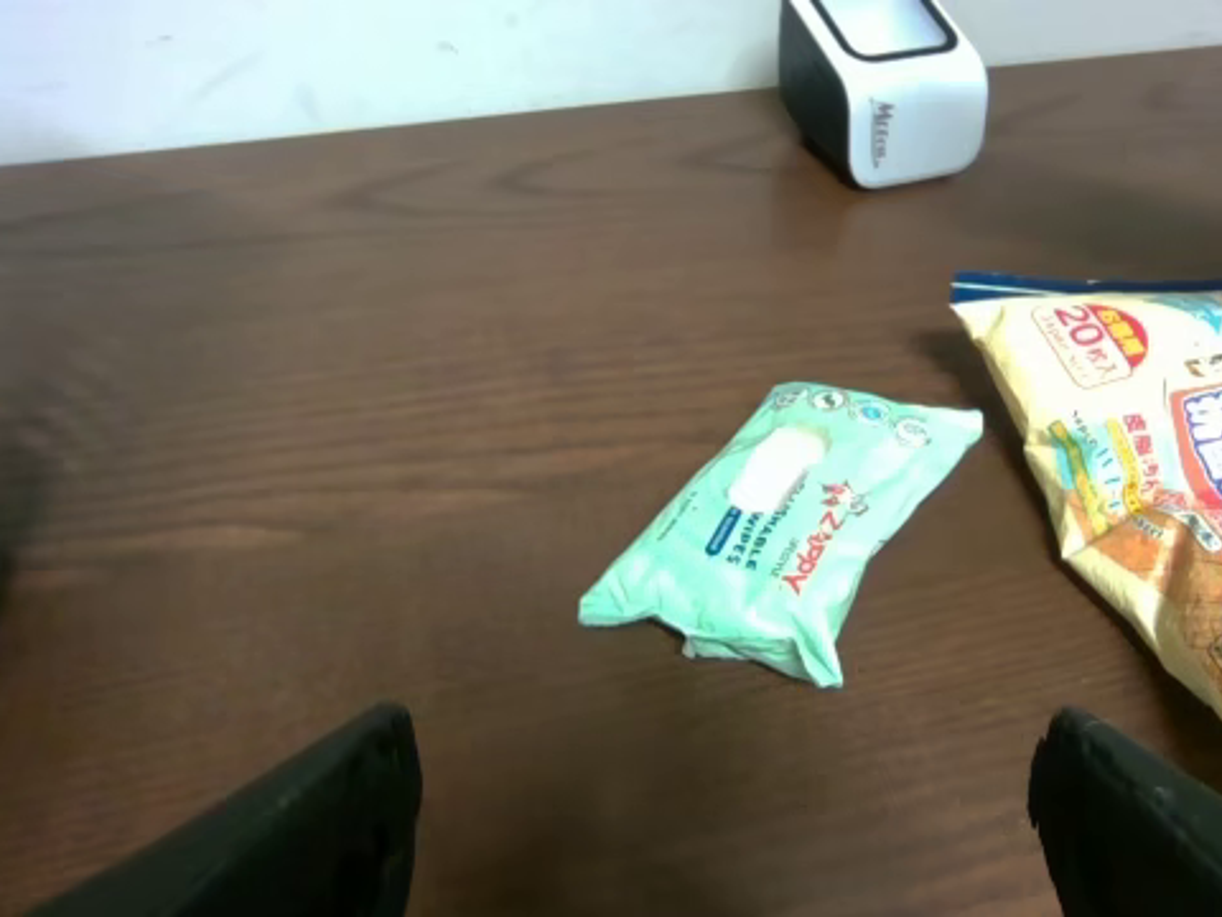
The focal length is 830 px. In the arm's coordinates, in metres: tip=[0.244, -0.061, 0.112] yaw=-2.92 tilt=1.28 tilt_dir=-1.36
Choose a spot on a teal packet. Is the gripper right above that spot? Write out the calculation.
Teal packet: at (742, 569)
Where the gripper would land: below the image
Gap right in the image ≈ 0.010 m
Gap up in the image ≈ 0.111 m
Image right, in the arm's axes = (cos(yaw), sin(yaw)) = (cos(-2.92), sin(-2.92)) = (-0.976, -0.220)
Image up, in the arm's axes = (-sin(yaw), cos(yaw)) = (0.220, -0.976)
Move = gap right × image right + gap up × image up = 0.010 × (-0.976, -0.220) + 0.111 × (0.220, -0.976) = (0.015, -0.111) m
Goal = tip + move = (0.244, -0.061) + (0.015, -0.111) = (0.259, -0.172) m
Distance to move = √(0.015² + (-0.111)²) = 0.112 m
Lined up (within 0.02 m)? 0.112 ≥ 0.02, so no
